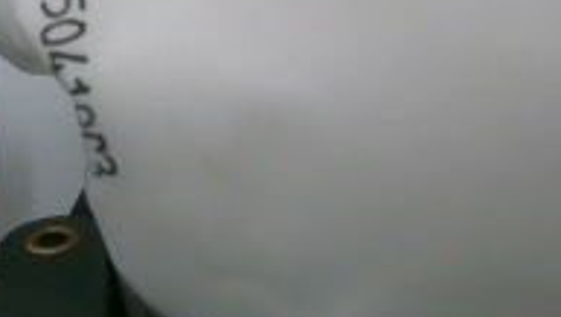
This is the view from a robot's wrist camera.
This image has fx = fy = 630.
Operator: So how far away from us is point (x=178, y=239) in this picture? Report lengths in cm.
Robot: 7.6 cm
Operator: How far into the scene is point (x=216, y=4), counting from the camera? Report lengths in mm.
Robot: 67 mm
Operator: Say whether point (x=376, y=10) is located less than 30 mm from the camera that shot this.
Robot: no
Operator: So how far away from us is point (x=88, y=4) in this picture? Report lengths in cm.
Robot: 7.3 cm
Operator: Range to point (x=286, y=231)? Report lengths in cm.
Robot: 6.9 cm
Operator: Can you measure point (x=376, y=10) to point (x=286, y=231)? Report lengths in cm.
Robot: 2.5 cm
